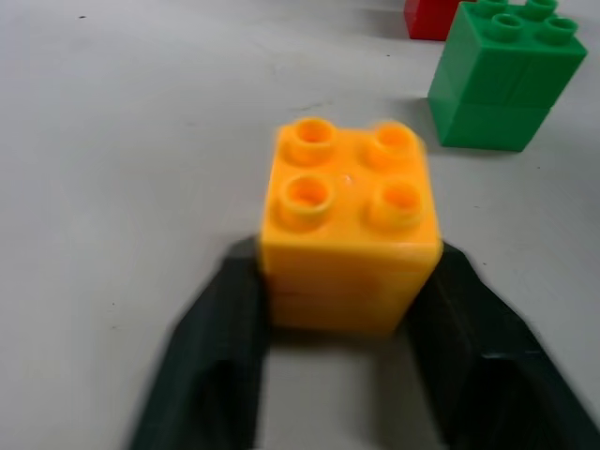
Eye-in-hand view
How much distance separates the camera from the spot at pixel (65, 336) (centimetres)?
8.5 centimetres.

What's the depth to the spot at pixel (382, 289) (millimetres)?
Its depth is about 76 millimetres.

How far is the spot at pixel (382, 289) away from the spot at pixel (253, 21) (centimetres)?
Straight line: 16.0 centimetres.

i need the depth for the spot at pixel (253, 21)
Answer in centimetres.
Roughly 18.0 centimetres from the viewpoint.

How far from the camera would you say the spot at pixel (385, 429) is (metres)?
I'd say 0.077 metres.

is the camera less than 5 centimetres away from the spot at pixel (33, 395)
no

